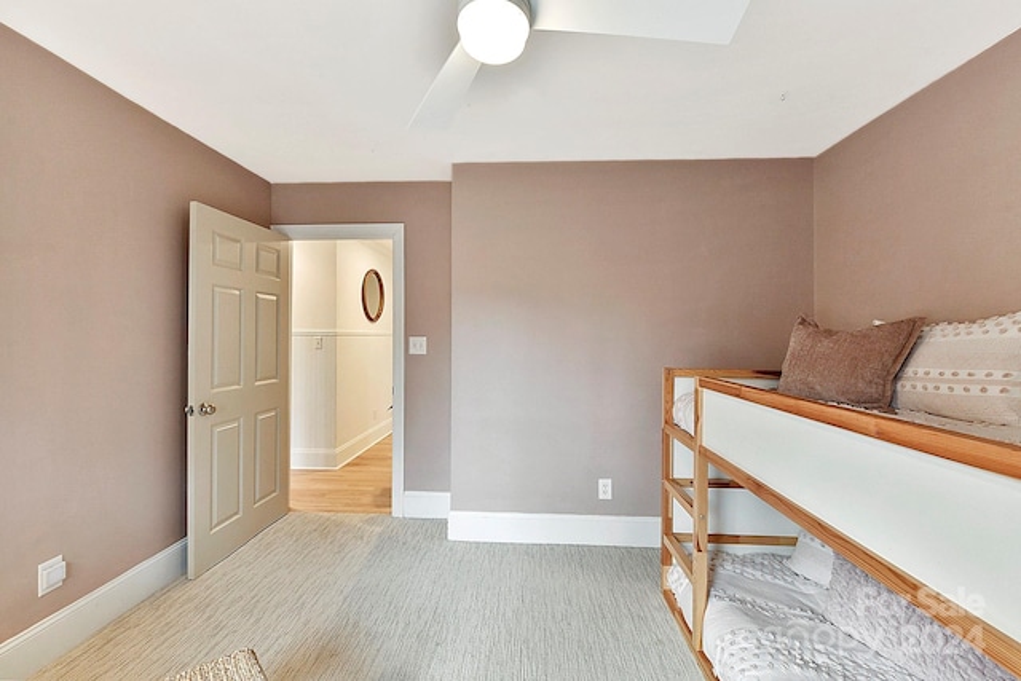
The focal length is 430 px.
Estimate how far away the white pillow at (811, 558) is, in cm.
170.0
